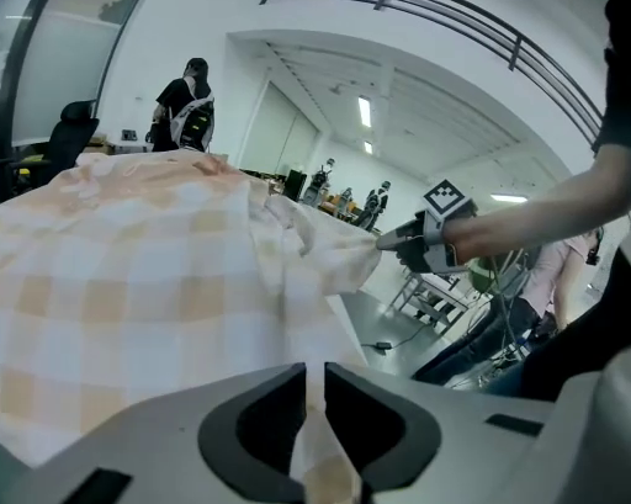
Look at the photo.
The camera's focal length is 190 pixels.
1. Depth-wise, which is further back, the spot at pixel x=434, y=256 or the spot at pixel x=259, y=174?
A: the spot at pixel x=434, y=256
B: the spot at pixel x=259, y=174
B
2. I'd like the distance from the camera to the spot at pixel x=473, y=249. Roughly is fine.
0.2 m.
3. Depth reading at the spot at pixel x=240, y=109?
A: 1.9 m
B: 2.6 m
B
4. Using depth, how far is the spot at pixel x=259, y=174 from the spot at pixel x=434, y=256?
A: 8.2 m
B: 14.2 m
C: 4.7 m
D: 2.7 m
C
